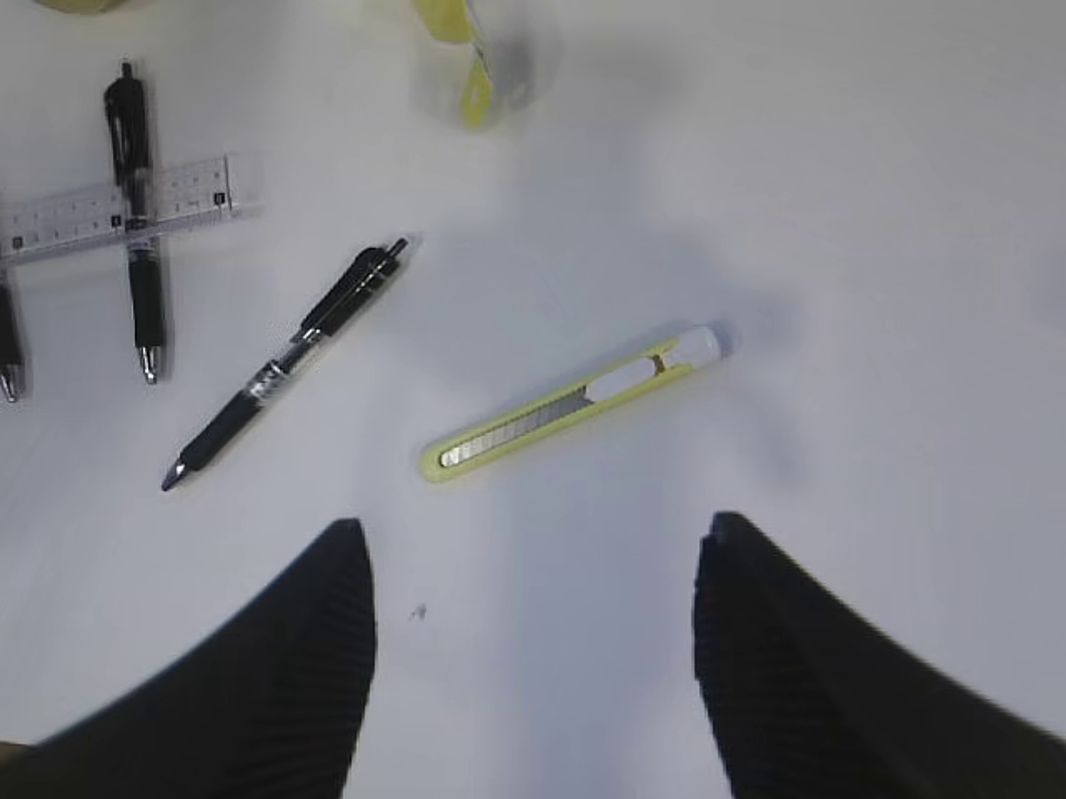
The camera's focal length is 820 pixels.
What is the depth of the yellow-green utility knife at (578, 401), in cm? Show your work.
Physical size ≈ 12.6 cm
Opposite edges: (422, 472), (716, 339)
Size in the image = √((716 − 422)² + (472 − 339)²) = 323 px
Depth = focal length × physical size / size in the image = 820 × 12.6 / 323 = 32.0 cm
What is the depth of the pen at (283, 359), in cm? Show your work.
Physical size ≈ 14.6 cm
Opposite edges: (161, 483), (403, 239)
Size in the image = √((403 − 161)² + (483 − 239)²) = 344 px
Depth = focal length × physical size / size in the image = 820 × 14.6 / 344 = 34.8 cm
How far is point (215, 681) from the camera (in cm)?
7.7
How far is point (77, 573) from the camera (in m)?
0.361
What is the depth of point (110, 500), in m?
0.362
